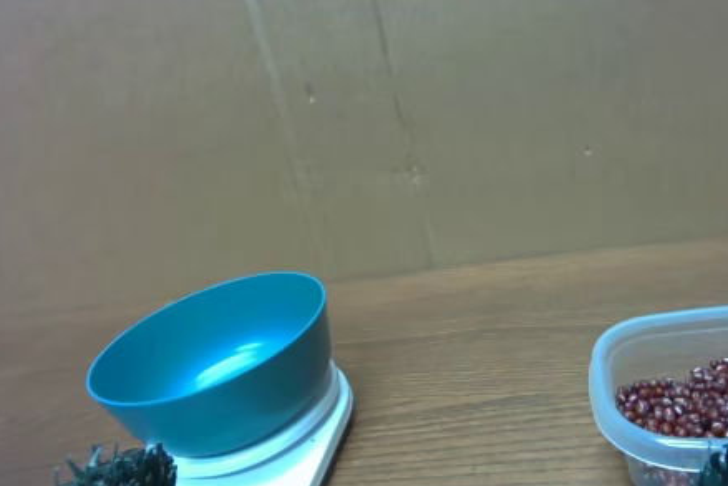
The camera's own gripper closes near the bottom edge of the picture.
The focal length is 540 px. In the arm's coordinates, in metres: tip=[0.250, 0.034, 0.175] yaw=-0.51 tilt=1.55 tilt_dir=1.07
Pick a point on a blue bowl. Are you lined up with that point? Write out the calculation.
Blue bowl: at (231, 335)
Where the gripper would land if it went straight down: below the picture
Error right in the picture ≈ -0.209 m
Error up in the picture ≈ 0.318 m
Picture right, in the arm's axes = (cos(yaw), sin(yaw)) = (cos(-0.51), sin(-0.51)) = (0.873, -0.488)
Picture up, in the arm's axes = (-sin(yaw), cos(yaw)) = (0.488, 0.873)
Move = error right × picture right + error up × picture up = -0.209 × (0.873, -0.488) + 0.318 × (0.488, 0.873) = (-0.027, 0.380) m
New position = tip + move = (0.250, 0.034) + (-0.027, 0.380) = (0.223, 0.414) m
Length of the move = √((-0.027)² + 0.380²) = 0.381 m
Lined up (within 0.02 m)? 0.381 ≥ 0.02, so no
